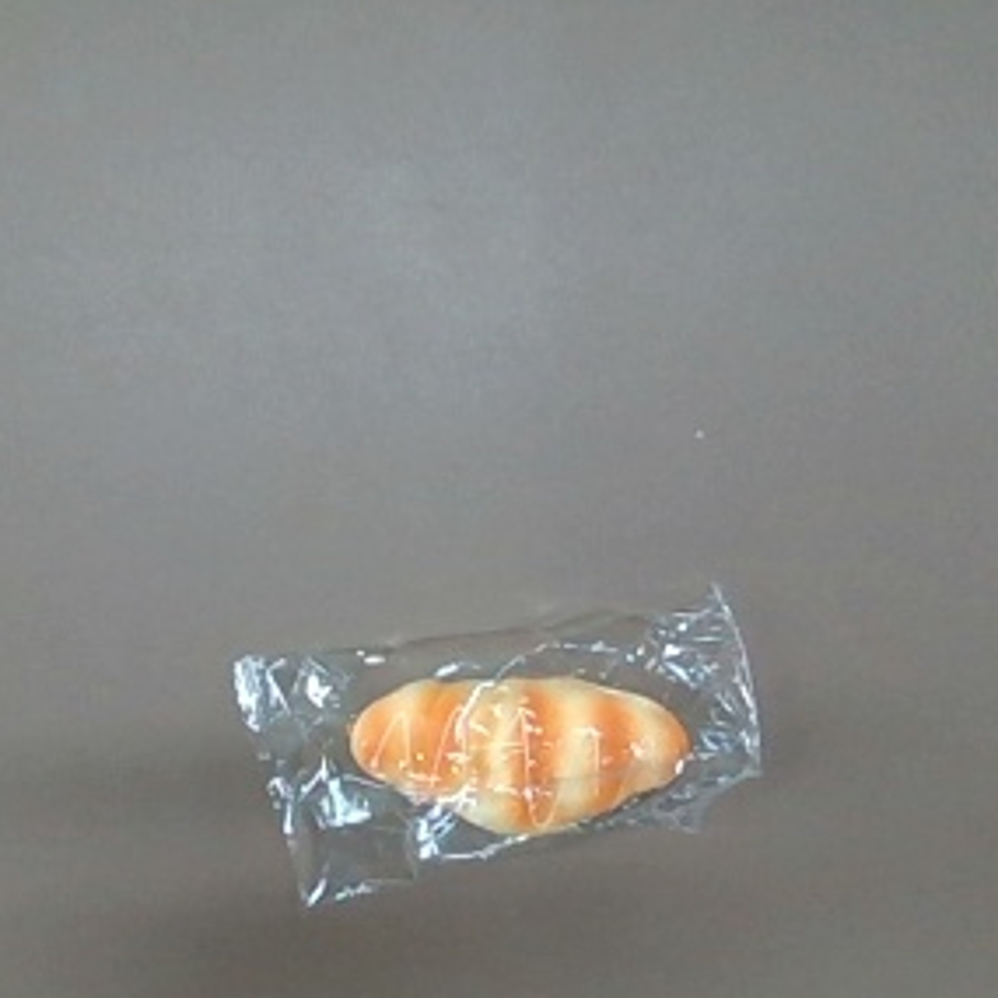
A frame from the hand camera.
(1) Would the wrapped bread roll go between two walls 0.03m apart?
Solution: no
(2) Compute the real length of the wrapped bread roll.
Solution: 0.131m
